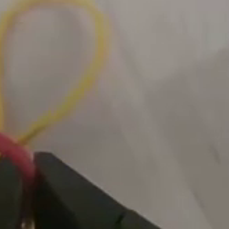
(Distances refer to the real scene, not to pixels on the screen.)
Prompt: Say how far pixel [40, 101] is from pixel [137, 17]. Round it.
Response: 3 centimetres

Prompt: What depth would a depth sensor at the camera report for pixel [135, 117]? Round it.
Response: 13 centimetres

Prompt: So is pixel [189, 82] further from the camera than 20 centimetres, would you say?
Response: no

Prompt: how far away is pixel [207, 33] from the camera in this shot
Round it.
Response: 13 centimetres

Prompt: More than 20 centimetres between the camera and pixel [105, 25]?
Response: no

